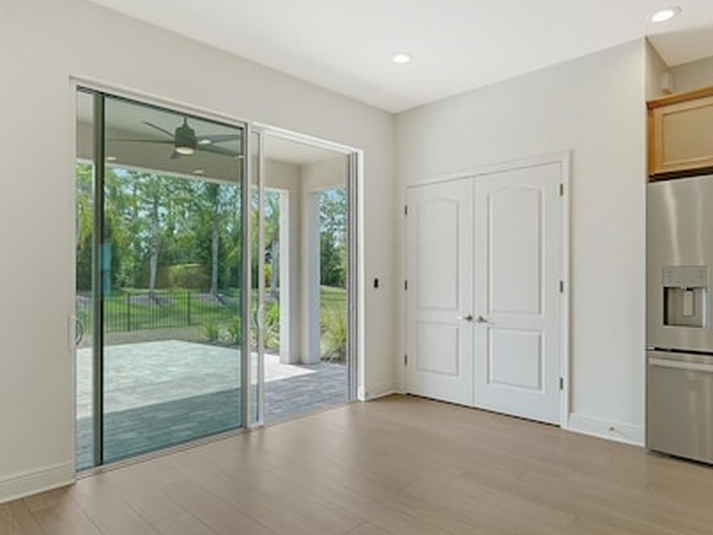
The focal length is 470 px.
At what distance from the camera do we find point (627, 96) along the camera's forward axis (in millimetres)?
3396

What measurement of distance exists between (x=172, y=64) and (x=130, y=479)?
8.92 feet

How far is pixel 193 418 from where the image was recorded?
3522mm

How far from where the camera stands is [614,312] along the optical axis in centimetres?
348

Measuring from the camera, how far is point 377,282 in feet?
15.8

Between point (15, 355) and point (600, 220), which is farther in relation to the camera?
point (600, 220)

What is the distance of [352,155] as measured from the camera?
474 cm

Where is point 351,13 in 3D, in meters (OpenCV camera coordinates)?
(-0.03, -1.64, 3.03)

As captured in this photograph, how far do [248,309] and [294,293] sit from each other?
83.6 inches

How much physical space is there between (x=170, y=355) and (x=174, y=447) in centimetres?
65

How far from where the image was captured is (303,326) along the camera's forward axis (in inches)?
234

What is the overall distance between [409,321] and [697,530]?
2.95 m

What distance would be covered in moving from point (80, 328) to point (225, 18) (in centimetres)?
220

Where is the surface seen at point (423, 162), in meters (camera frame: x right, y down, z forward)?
(0.69, -1.07, 4.73)

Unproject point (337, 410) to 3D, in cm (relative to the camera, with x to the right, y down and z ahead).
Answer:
(-17, 130, 433)

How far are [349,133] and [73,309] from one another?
2.76 meters

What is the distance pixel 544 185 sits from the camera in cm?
386

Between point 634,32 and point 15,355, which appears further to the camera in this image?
point 634,32

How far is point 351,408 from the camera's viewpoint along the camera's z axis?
4.39 meters

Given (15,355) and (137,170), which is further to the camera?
(137,170)

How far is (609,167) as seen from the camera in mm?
3504
